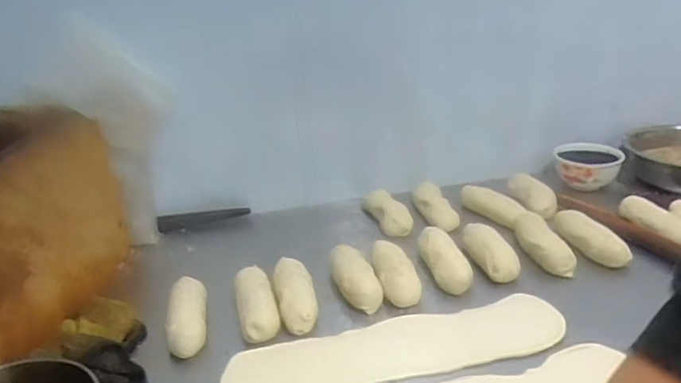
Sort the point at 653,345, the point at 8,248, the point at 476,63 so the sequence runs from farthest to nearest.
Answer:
the point at 476,63
the point at 8,248
the point at 653,345

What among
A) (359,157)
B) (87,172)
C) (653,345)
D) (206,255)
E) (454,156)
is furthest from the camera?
(454,156)

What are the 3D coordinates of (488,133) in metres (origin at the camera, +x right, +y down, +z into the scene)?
(0.335, -0.130, 1.286)

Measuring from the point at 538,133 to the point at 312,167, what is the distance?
58.4 centimetres

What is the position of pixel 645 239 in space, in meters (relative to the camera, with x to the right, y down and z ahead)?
(0.421, 0.066, 0.785)

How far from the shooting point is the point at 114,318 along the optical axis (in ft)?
2.208

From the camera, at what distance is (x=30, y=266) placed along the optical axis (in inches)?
23.72

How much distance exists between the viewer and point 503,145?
4.438 ft

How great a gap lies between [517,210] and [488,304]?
23.3cm

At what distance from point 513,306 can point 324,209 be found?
0.388m

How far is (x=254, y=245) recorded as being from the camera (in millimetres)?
903

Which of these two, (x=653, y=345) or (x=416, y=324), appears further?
(x=416, y=324)

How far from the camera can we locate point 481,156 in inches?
52.99

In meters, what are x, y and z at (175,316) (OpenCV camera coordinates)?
(-0.185, 0.141, 0.639)

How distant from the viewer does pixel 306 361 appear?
1.969 feet

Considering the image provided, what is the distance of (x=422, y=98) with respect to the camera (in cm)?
105.4

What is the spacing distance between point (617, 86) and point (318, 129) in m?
0.793

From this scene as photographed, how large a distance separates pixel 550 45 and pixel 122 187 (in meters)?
0.847

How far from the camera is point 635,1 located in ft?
3.773

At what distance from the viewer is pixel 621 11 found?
115.2cm

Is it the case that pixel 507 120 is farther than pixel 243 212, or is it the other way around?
pixel 507 120

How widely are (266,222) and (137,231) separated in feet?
0.646

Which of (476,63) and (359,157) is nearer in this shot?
(476,63)
